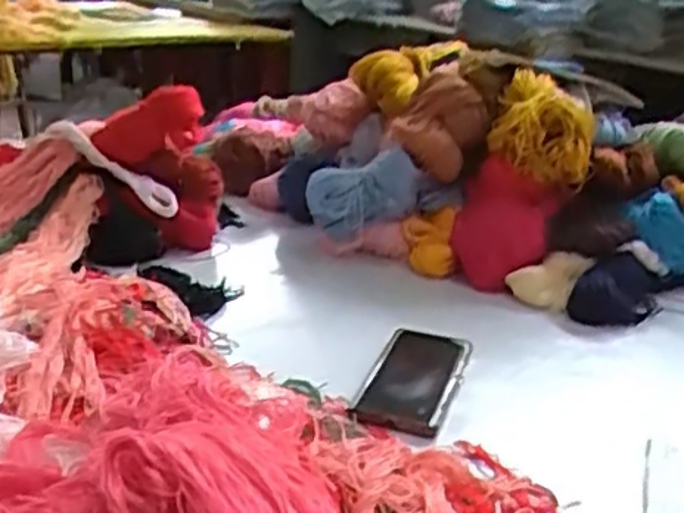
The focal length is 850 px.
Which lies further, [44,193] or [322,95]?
[322,95]

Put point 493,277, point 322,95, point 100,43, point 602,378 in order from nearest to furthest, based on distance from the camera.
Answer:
point 602,378, point 493,277, point 322,95, point 100,43

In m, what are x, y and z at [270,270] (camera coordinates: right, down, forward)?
(-0.085, 0.017, 0.999)

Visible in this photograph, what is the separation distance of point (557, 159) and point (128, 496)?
2.233 feet

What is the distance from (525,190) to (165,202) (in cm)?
41.8

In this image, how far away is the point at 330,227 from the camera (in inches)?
39.89

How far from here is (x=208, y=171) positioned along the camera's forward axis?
101.9 centimetres

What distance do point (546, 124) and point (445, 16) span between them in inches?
77.67

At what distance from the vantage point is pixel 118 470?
0.436 metres

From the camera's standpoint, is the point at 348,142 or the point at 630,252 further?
the point at 348,142

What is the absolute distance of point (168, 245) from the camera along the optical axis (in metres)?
0.983

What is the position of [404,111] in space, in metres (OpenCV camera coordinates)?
(0.078, -0.180, 1.052)

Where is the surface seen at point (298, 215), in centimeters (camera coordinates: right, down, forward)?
(-5.8, -5.4, 112.8)

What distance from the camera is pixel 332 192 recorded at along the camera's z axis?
3.242ft

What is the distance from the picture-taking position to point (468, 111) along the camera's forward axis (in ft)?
3.211

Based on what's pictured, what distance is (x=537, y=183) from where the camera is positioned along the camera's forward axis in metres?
0.954

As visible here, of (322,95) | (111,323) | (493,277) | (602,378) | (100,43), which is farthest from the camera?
(100,43)

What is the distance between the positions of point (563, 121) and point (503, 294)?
209 millimetres

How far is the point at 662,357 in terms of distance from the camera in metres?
0.851

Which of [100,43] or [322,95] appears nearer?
[322,95]

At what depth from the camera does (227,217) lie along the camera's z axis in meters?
1.123

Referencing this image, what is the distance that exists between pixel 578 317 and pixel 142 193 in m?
0.518

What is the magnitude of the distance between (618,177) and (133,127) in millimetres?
565
